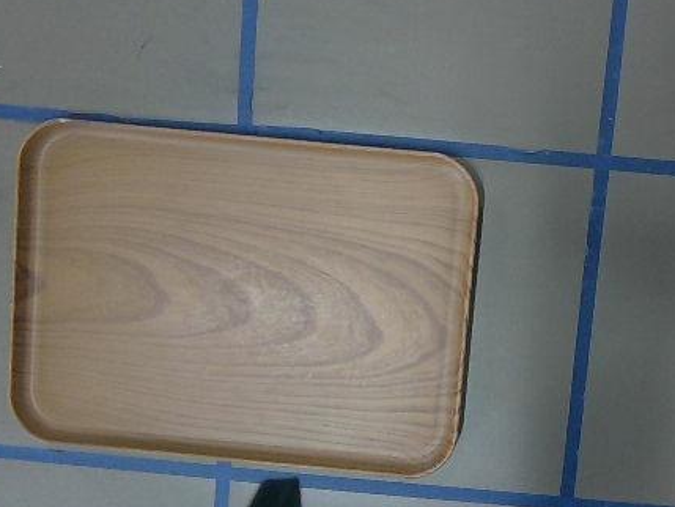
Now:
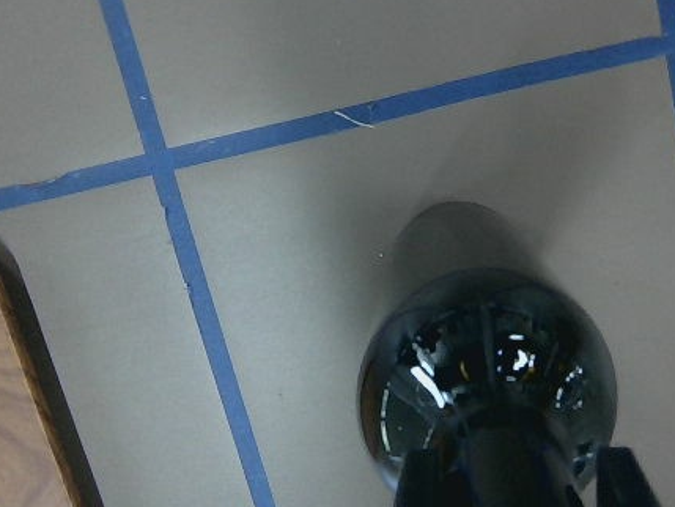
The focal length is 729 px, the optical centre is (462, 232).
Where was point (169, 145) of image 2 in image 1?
[613, 153]
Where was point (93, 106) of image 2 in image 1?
[577, 114]
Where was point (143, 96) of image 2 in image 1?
[610, 118]
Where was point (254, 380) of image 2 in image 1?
[604, 326]
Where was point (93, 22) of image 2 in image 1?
[599, 63]
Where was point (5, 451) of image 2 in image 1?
[422, 319]
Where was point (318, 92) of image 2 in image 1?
out of view
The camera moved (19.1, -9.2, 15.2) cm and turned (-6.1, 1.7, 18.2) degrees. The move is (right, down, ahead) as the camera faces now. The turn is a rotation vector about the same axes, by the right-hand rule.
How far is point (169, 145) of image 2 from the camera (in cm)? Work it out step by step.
In image 1: (613, 153)
Lens distortion: small
Corrected for the turn = (613, 153) rotated by (6.1, -1.7, -18.2) degrees = (549, 34)
Disparity in x = 549 - 169 = 380 px
Pixels from centre = 549 - 462 = 87 px
Depth = (focal length · move right - pixels from centre · move ahead) / disparity = (729 · 19.1 - 87 · 15.2) / 380 = (13923.9 - 1322.4) / 380 = 12601.5 / 380 = 33.2 cm
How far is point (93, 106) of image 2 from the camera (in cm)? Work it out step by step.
In image 1: (577, 114)
Lens distortion: small
Corrected for the turn = (577, 114) rotated by (6.1, -1.7, -18.2) degrees = (502, 7)
Disparity in x = 502 - 93 = 409 px
Pixels from centre = 502 - 462 = 40 px
Depth = (focal length · move right - pixels from centre · move ahead) / disparity = (729 · 19.1 - 40 · 15.2) / 409 = (13923.9 - 608) / 409 = 13315.9 / 409 = 32.6 cm
